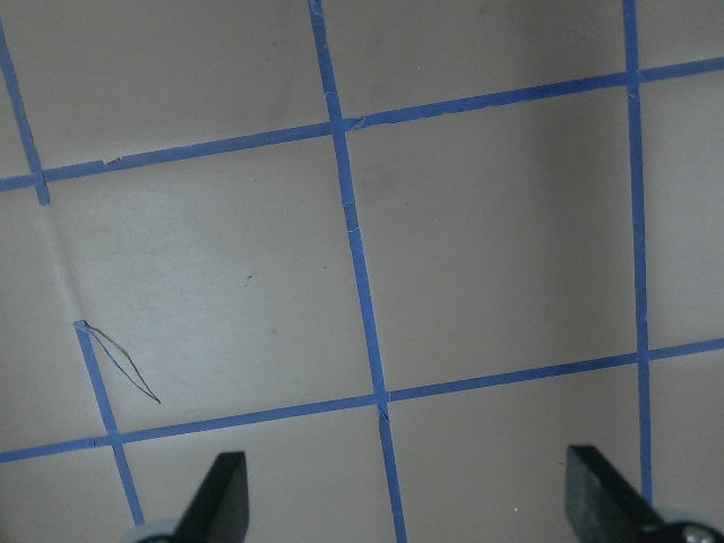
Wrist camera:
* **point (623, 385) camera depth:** 18.9 in
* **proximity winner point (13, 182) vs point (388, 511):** point (13, 182)
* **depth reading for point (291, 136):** 16.7 in
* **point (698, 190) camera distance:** 17.3 in
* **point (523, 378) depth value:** 18.7 in
